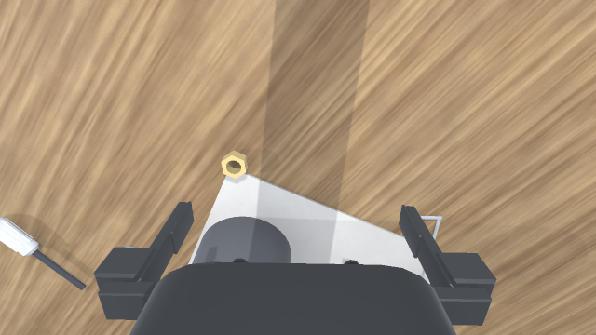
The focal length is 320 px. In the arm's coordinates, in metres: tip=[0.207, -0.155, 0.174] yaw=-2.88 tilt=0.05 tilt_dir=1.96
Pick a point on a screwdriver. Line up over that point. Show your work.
Screwdriver: pixel (31, 247)
Where the gripper would land: (297, 127)
Error right in the picture ≈ -0.254 m
Error up in the picture ≈ -0.122 m
Picture right, in the arm's axes = (cos(yaw), sin(yaw)) = (cos(-2.88), sin(-2.88)) = (-0.966, -0.259)
Picture up, in the arm's axes = (-sin(yaw), cos(yaw)) = (0.259, -0.966)
Move = error right × picture right + error up × picture up = -0.254 × (-0.966, -0.259) + (-0.122) × (0.259, -0.966) = (0.214, 0.184) m
Target = tip + move = (0.207, -0.155) + (0.214, 0.184) = (0.421, 0.029) m
Distance to move = √(0.214² + 0.184²) = 0.282 m
Already lined up (within 0.02 m)? 0.282 ≥ 0.02, so no
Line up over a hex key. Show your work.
Hex key: pixel (435, 231)
Where the gripper would land: (297, 127)
Error right in the picture ≈ 0.133 m
Error up in the picture ≈ -0.102 m
Picture right, in the arm's axes = (cos(yaw), sin(yaw)) = (cos(-2.88), sin(-2.88)) = (-0.966, -0.259)
Picture up, in the arm's axes = (-sin(yaw), cos(yaw)) = (0.259, -0.966)
Move = error right × picture right + error up × picture up = 0.133 × (-0.966, -0.259) + (-0.102) × (0.259, -0.966) = (-0.155, 0.064) m
Target = tip + move = (0.207, -0.155) + (-0.155, 0.064) = (0.052, -0.091) m
Distance to move = √((-0.155)² + 0.064²) = 0.168 m
Already lined up (within 0.02 m)? 0.168 ≥ 0.02, so no
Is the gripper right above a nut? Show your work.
Nut: pixel (232, 170)
Where the gripper would land: (297, 127)
Error right in the picture ≈ -0.055 m
Error up in the picture ≈ -0.038 m
Picture right, in the arm's axes = (cos(yaw), sin(yaw)) = (cos(-2.88), sin(-2.88)) = (-0.966, -0.259)
Picture up, in the arm's axes = (-sin(yaw), cos(yaw)) = (0.259, -0.966)
Move = error right × picture right + error up × picture up = -0.055 × (-0.966, -0.259) + (-0.038) × (0.259, -0.966) = (0.043, 0.051) m
Target = tip + move = (0.207, -0.155) + (0.043, 0.051) = (0.250, -0.104) m
Distance to move = √(0.043² + 0.051²) = 0.067 m
Lined up (within 0.02 m)? 0.067 ≥ 0.02, so no
